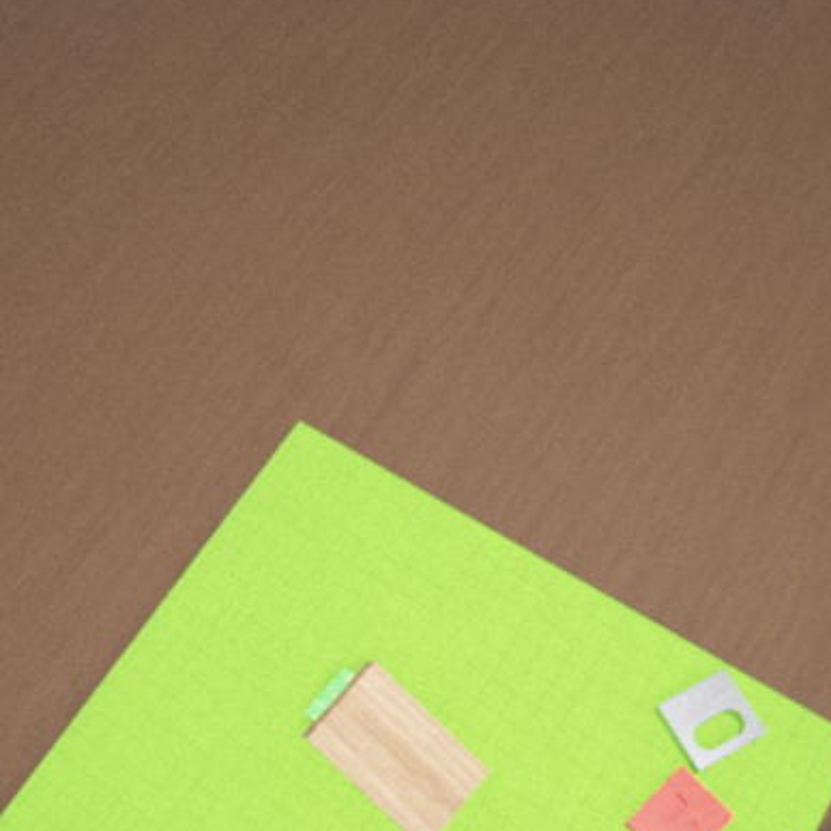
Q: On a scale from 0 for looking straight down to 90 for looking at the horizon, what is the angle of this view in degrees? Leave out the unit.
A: 28
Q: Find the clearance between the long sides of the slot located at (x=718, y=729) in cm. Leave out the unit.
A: 2.8
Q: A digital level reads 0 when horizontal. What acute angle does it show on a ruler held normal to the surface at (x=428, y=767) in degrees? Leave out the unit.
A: 65
